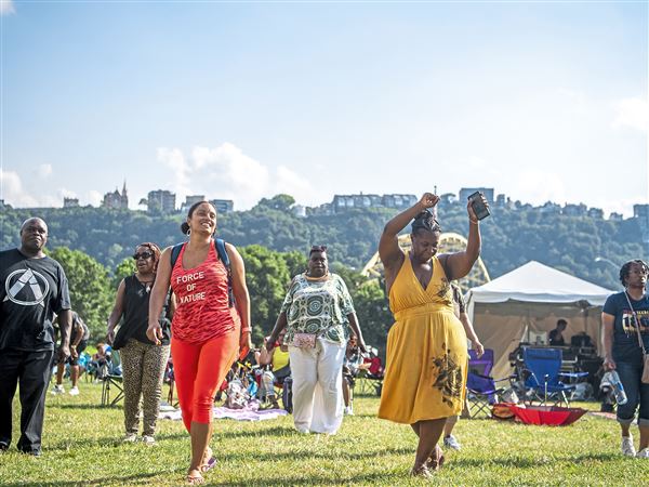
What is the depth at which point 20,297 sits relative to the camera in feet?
22.7

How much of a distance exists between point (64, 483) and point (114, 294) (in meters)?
68.9

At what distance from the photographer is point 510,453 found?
7531 mm

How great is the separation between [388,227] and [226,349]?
137 centimetres

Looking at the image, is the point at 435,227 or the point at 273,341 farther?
the point at 273,341

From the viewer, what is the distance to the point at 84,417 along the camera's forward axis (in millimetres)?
10836

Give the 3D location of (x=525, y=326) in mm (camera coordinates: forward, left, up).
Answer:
(23516, -5687, -2345)

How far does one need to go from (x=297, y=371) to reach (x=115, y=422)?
2758 millimetres

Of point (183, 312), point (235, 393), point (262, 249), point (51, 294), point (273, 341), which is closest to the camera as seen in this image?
point (183, 312)

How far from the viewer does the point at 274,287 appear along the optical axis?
222ft

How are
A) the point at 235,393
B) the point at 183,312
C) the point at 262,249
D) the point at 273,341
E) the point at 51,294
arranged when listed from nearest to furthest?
1. the point at 183,312
2. the point at 51,294
3. the point at 273,341
4. the point at 235,393
5. the point at 262,249

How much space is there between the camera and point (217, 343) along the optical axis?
5.58 metres

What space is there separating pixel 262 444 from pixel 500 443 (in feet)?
8.17

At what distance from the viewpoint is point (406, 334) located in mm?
5707

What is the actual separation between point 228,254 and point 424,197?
4.72 ft

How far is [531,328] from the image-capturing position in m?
23.5

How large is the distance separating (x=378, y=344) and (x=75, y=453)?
56.4 meters

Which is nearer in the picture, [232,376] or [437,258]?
[437,258]

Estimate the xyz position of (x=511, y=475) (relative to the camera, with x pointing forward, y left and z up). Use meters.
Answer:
(6.14, -1.38, -1.72)

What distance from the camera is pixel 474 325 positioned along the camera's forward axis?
22609 millimetres

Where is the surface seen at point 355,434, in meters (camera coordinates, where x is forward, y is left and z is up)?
(8.88, -0.33, -2.04)

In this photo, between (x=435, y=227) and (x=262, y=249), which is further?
(x=262, y=249)

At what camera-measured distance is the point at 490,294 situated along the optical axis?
1955 cm
